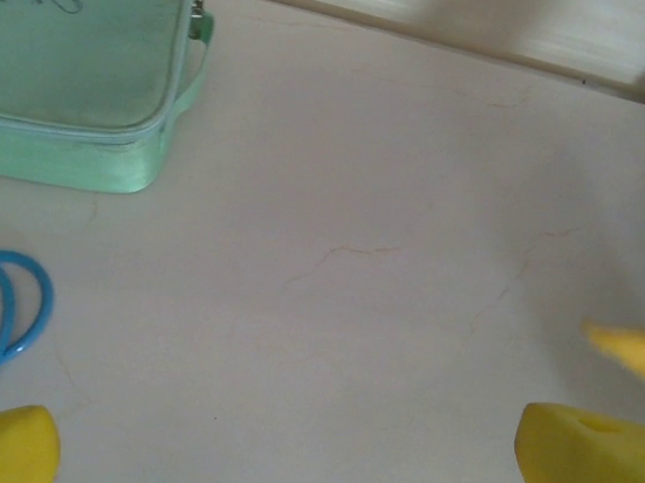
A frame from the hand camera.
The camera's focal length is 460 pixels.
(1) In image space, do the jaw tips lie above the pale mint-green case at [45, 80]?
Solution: No.
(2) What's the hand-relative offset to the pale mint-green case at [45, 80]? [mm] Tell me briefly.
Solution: I'd say 175mm to the left, 45mm up and 289mm forward.
